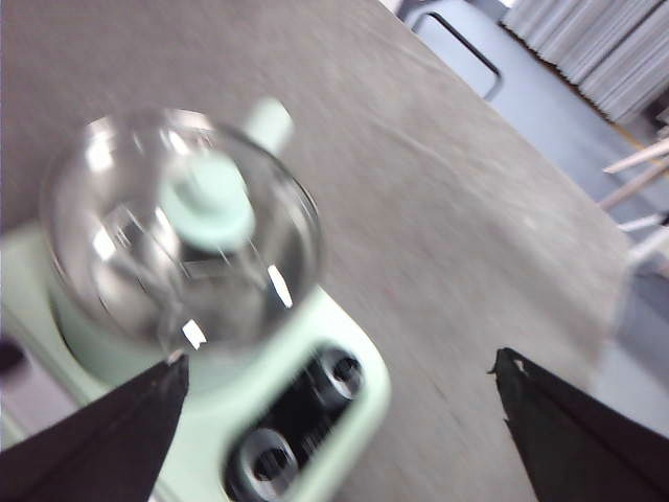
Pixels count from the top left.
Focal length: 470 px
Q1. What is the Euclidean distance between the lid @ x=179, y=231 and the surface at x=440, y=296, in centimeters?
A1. 35.1 cm.

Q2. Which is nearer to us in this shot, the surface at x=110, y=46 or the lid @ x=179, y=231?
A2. The lid @ x=179, y=231.

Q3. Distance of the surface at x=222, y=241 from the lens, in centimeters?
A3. 25.7 cm.

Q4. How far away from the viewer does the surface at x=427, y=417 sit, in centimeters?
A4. 44.7 cm.

